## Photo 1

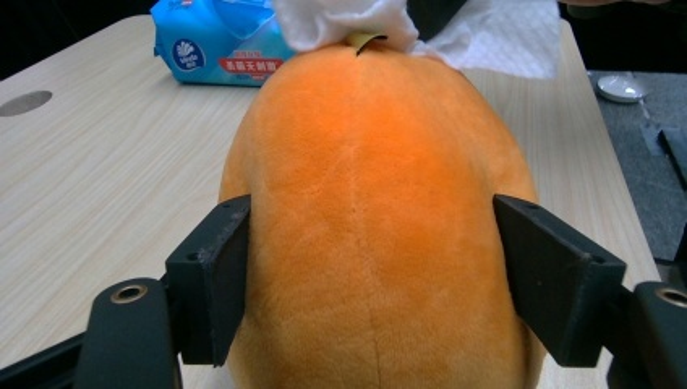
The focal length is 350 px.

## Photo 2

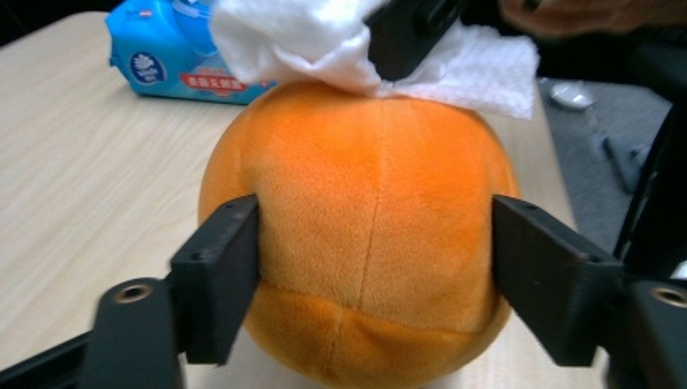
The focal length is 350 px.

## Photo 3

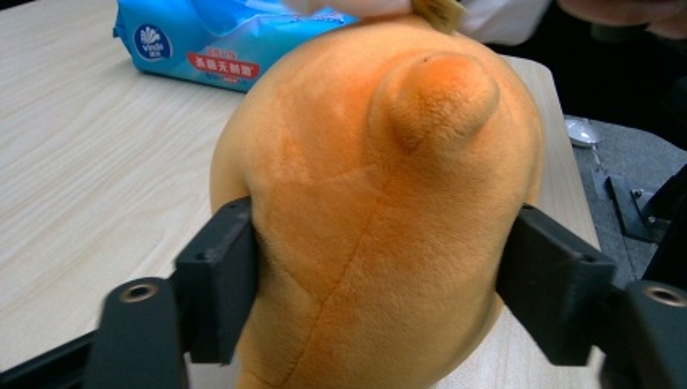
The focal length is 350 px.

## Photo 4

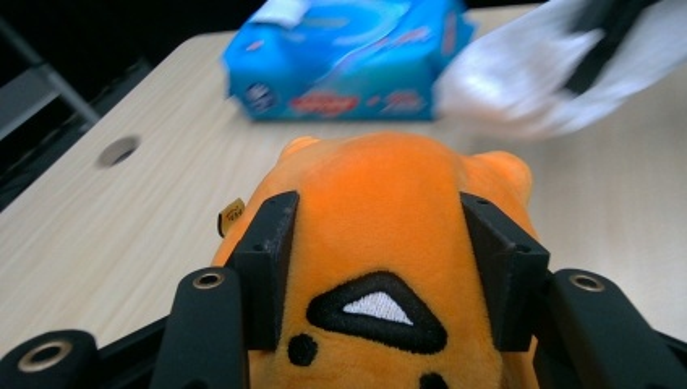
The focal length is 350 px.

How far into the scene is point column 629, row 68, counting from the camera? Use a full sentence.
Point column 629, row 68 appears at a camera distance of 13.3 cm.
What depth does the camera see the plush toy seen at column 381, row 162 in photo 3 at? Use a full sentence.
The plush toy seen at column 381, row 162 in photo 3 sits 7.0 cm from the camera.
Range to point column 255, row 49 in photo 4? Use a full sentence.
The estimated depth of point column 255, row 49 in photo 4 from the camera is 30.2 cm.
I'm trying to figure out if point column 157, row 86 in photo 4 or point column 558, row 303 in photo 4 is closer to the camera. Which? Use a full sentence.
Of point column 157, row 86 in photo 4 and point column 558, row 303 in photo 4, the camera is closer to point column 558, row 303 in photo 4.
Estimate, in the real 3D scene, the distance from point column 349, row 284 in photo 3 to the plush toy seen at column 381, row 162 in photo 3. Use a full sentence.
The distance separating point column 349, row 284 in photo 3 and the plush toy seen at column 381, row 162 in photo 3 is roughly 2.6 cm.
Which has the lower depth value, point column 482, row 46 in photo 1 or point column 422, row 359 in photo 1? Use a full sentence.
Between point column 482, row 46 in photo 1 and point column 422, row 359 in photo 1, the one closer to the camera is point column 422, row 359 in photo 1.
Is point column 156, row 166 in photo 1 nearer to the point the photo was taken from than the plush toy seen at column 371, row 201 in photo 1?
Nope.
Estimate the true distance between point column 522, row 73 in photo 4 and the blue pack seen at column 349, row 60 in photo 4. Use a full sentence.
Between point column 522, row 73 in photo 4 and the blue pack seen at column 349, row 60 in photo 4, the distance is 15.8 cm.
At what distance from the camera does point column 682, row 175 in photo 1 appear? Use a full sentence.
Relative to the camera, point column 682, row 175 in photo 1 sits at a depth of 103.8 cm.
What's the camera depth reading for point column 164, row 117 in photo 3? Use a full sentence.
Along the camera's viewing axis, point column 164, row 117 in photo 3 is 26.3 cm out.
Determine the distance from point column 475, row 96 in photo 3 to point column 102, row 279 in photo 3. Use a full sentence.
The actual distance between point column 475, row 96 in photo 3 and point column 102, row 279 in photo 3 is close to 18.1 cm.
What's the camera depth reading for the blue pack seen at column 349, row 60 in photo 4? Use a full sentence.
From the lens, the blue pack seen at column 349, row 60 in photo 4 is about 27.0 cm away.
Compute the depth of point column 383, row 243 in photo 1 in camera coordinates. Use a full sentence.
From the lens, point column 383, row 243 in photo 1 is about 7.0 cm away.
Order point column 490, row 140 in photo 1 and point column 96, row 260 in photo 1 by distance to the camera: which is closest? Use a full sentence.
Of the two, point column 490, row 140 in photo 1 and point column 96, row 260 in photo 1, the one nearest the camera is point column 490, row 140 in photo 1.
